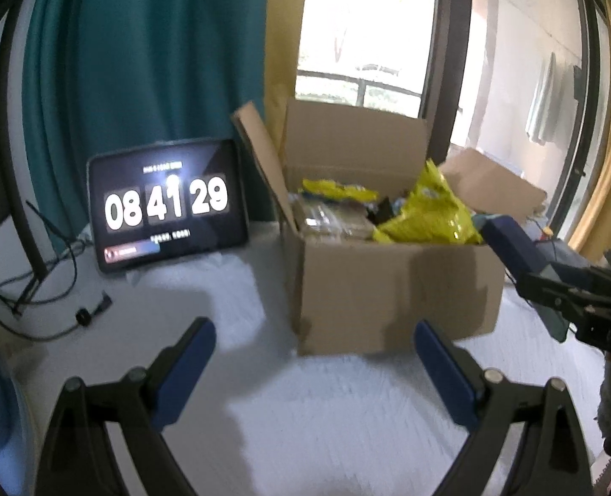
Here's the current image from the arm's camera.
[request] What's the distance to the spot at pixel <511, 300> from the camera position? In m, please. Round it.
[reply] Around 0.36 m.
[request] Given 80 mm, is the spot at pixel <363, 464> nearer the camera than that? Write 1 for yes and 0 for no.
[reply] 0
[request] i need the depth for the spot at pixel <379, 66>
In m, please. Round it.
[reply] Looks like 1.55 m.
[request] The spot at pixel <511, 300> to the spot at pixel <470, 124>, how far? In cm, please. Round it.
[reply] 207 cm or so.
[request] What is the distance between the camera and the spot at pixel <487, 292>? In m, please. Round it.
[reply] It's about 0.26 m away.
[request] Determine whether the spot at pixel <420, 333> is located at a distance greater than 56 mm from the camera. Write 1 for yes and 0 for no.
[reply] 1
